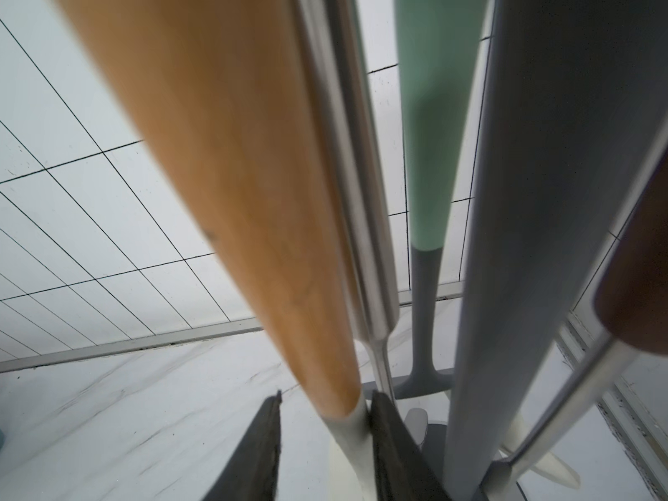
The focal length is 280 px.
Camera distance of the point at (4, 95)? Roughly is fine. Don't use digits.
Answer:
ten inches
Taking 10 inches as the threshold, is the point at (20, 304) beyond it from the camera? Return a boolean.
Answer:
true
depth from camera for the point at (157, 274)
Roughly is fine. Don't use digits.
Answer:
sixteen inches
